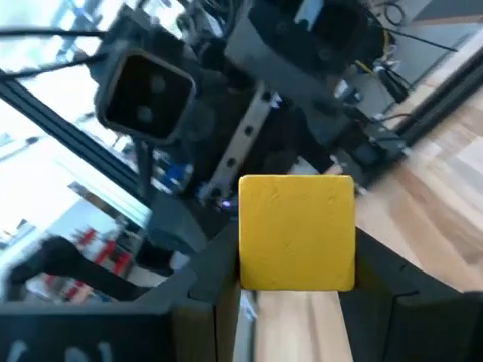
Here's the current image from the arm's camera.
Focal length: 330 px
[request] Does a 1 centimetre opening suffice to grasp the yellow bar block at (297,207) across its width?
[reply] no
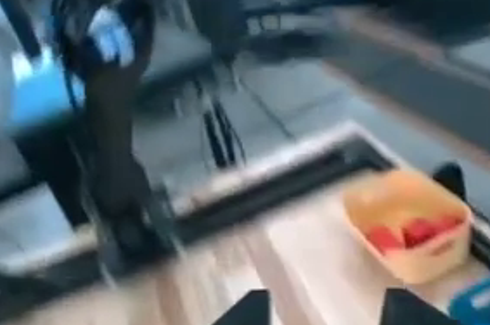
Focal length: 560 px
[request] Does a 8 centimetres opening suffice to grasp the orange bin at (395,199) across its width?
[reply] no
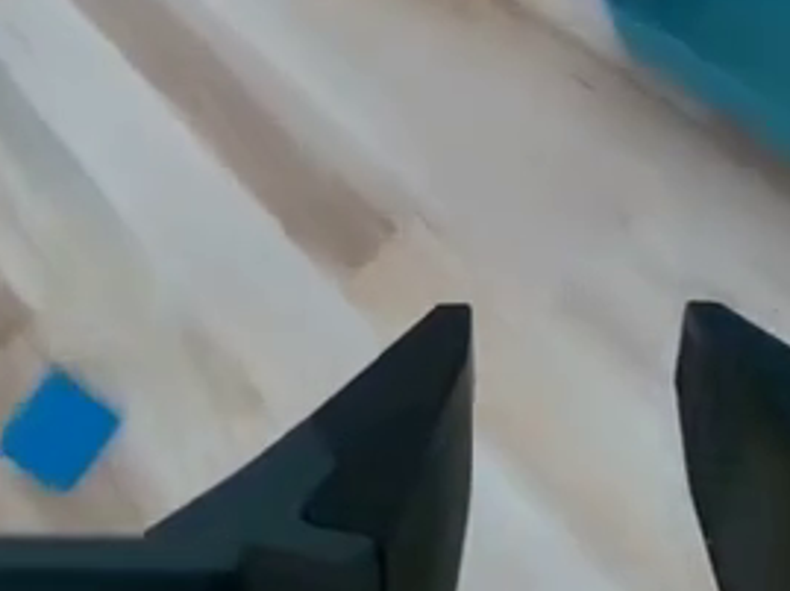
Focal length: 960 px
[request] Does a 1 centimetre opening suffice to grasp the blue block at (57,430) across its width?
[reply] no
